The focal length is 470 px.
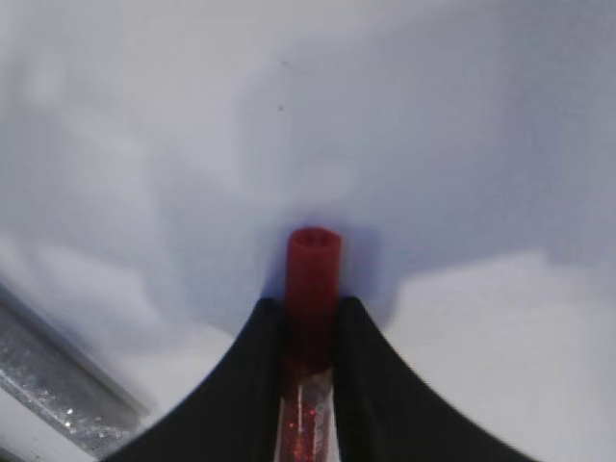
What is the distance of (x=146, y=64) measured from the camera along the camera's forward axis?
9.8cm

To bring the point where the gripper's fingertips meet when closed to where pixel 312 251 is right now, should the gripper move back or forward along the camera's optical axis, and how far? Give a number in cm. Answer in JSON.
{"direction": "back", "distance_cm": 2.1}

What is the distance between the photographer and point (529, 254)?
10.9 cm

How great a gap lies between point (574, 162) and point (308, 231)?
58 mm

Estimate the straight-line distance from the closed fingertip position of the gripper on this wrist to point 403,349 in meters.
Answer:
0.027

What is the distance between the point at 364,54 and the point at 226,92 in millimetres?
29

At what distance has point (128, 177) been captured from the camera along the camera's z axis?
10.8 cm

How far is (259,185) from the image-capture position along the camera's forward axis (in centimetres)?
10.7

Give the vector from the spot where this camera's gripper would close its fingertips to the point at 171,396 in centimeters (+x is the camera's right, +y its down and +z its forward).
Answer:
(-3.8, 2.7, 1.4)

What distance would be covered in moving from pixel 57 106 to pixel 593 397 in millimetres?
148

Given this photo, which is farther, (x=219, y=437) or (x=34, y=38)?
(x=34, y=38)

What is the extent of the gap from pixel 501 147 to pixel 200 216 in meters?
0.068

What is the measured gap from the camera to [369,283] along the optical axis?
0.377ft

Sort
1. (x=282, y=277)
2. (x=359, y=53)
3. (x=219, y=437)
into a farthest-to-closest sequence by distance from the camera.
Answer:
(x=282, y=277) → (x=359, y=53) → (x=219, y=437)

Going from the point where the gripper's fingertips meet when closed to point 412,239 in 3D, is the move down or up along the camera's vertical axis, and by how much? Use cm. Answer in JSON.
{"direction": "up", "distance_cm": 1.9}

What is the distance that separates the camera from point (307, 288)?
4.05 inches

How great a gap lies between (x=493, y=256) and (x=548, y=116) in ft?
0.108

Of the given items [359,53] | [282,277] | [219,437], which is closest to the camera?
[219,437]

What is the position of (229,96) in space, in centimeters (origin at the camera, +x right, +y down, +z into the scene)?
(-1.7, -2.4, 9.9)

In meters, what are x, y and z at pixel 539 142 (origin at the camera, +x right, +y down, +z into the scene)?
(0.047, -0.014, 0.098)

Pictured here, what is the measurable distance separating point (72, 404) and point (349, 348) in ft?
0.262

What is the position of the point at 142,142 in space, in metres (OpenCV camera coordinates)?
(-0.037, -0.015, 0.104)

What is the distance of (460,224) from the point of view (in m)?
0.107

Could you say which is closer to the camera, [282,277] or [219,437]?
[219,437]

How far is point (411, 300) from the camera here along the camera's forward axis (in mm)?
116

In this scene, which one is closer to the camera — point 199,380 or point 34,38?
point 34,38

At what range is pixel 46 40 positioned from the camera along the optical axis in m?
0.097
